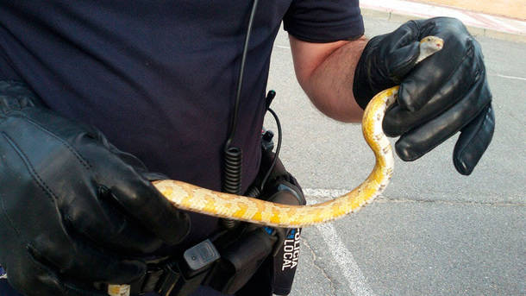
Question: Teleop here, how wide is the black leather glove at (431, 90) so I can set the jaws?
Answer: approx. 4.8 in

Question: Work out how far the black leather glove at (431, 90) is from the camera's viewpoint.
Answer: approx. 21.3 in

